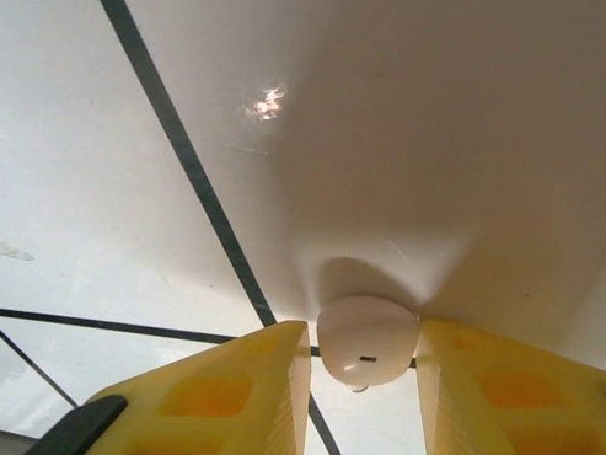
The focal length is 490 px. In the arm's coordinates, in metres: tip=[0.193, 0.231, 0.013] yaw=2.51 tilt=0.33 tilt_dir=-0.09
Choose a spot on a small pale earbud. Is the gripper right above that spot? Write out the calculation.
Small pale earbud: pixel (370, 351)
Where the gripper would land: (362, 344)
Error right in the image ~ 0.003 m
Error up in the image ~ 0.006 m
Image right, in the arm's axes = (cos(yaw), sin(yaw)) = (cos(2.51), sin(2.51)) = (-0.807, 0.590)
Image up, in the arm's axes = (-sin(yaw), cos(yaw)) = (-0.590, -0.807)
Move = error right * image right + error up * image up = 0.003 * (-0.807, 0.590) + 0.006 * (-0.590, -0.807) = (-0.006, -0.003) m
New position = tip + move = (0.193, 0.231) + (-0.006, -0.003) = (0.187, 0.228) m
Length of the move = sqrt((-0.006)**2 + (-0.003)**2) = 0.007 m
Lined up (within 0.02 m)? 0.007 < 0.02, so yes
